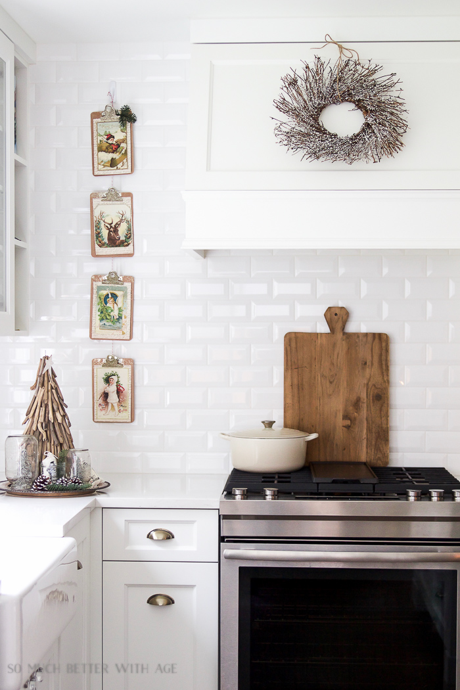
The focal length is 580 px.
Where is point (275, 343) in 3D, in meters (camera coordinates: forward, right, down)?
(2.24, 0.17, -0.01)

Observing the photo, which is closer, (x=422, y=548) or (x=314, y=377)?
(x=422, y=548)

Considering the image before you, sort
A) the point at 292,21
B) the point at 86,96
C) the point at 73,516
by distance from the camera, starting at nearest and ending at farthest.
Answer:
the point at 73,516, the point at 292,21, the point at 86,96

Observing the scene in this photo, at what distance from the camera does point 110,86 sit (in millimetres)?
2242

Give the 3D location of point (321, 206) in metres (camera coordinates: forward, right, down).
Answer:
(1.84, 0.29, -0.44)

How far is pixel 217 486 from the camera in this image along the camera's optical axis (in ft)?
6.62

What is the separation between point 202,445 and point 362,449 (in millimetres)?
615

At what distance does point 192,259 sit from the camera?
2244 mm

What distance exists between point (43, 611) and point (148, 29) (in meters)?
1.96

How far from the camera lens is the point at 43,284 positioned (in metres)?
2.28

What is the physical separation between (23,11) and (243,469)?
176cm

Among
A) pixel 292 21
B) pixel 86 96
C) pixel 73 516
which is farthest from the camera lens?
pixel 86 96

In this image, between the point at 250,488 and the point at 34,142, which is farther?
the point at 34,142

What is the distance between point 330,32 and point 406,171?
537mm

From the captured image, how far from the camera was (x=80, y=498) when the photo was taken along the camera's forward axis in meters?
1.85

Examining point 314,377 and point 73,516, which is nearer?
point 73,516

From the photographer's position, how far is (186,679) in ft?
5.95

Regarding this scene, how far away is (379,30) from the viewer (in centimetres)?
191

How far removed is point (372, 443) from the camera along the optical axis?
2.19 m

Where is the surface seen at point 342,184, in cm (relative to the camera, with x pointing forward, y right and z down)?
(186, 36, -52)

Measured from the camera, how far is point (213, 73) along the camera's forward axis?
1.92 m

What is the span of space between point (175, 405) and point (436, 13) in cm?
166

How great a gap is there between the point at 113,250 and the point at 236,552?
1.22 meters
